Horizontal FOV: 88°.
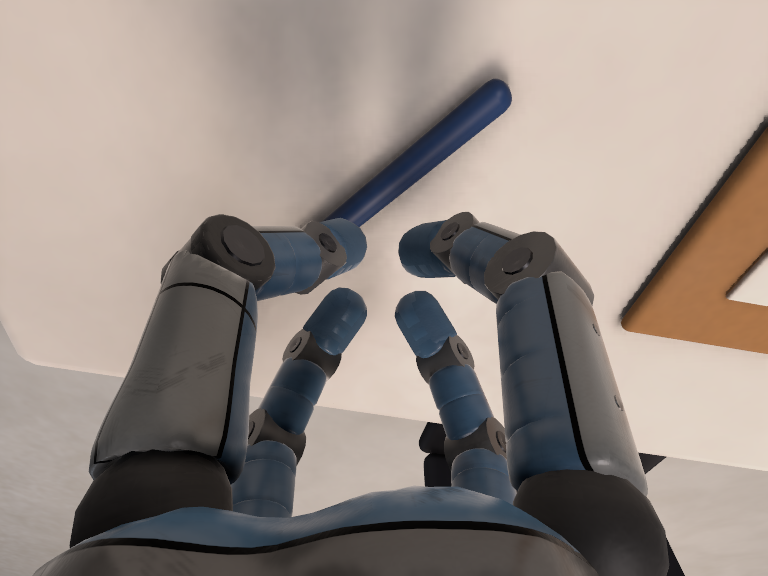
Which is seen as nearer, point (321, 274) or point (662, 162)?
point (321, 274)

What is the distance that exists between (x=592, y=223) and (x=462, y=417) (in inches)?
4.07

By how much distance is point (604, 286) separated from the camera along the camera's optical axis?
0.18m

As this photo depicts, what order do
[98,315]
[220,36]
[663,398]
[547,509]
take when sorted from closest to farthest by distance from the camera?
[547,509], [220,36], [98,315], [663,398]

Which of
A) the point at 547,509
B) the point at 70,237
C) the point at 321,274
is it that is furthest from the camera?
the point at 70,237

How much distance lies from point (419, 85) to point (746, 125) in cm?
11.6

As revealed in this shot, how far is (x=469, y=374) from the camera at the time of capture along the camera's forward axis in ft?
0.39

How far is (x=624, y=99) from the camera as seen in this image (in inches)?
5.28

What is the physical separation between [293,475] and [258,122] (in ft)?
0.38

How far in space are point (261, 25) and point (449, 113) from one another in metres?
0.07

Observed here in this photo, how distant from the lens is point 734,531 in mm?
2036

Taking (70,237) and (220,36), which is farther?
(70,237)

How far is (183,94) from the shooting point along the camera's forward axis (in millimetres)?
137

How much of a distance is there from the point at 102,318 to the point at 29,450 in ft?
7.10

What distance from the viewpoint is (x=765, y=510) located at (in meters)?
1.89

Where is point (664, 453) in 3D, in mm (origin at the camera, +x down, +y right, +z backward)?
(112, 190, -268)

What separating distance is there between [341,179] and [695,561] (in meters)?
3.25

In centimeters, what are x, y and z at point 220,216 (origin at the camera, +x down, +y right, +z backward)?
(-1.3, -3.0, -7.1)

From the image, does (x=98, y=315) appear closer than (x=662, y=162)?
No

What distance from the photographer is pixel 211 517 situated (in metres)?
0.04

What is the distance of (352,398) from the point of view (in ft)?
0.78

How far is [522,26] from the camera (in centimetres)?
12.2

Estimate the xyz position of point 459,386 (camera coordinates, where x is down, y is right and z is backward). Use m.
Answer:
(0.029, 0.022, -0.116)
